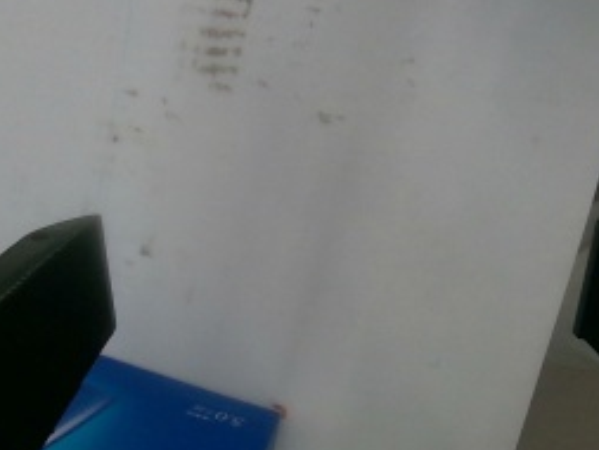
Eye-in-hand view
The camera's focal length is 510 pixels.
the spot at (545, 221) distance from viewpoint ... 0.298 meters
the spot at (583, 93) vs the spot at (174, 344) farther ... the spot at (174, 344)
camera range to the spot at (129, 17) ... 0.321 meters
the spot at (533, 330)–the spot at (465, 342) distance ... 0.040 meters
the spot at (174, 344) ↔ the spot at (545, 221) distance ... 0.242 meters
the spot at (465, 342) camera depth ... 0.309 meters
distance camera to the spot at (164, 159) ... 0.326 meters
